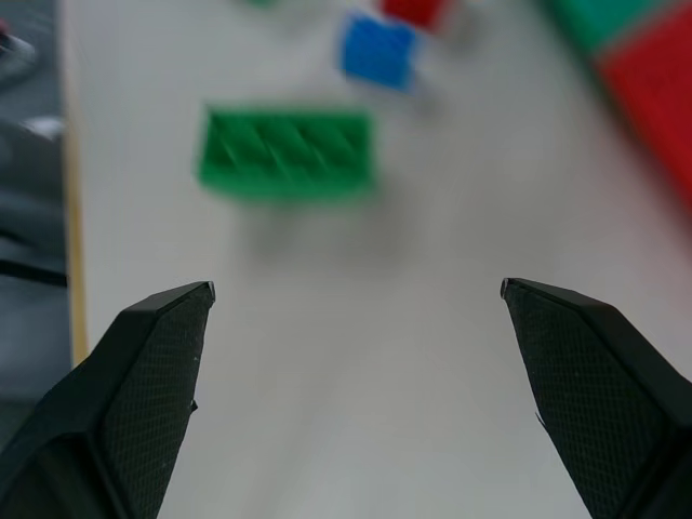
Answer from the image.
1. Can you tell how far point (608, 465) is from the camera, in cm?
The depth is 6.6 cm.
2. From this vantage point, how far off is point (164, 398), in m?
It's roughly 0.073 m from the lens.
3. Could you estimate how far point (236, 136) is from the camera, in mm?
155 mm from the camera.
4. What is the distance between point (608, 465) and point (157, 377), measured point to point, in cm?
Just about 7.3 cm.
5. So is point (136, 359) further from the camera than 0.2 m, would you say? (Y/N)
N
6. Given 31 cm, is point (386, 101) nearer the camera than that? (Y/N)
Y
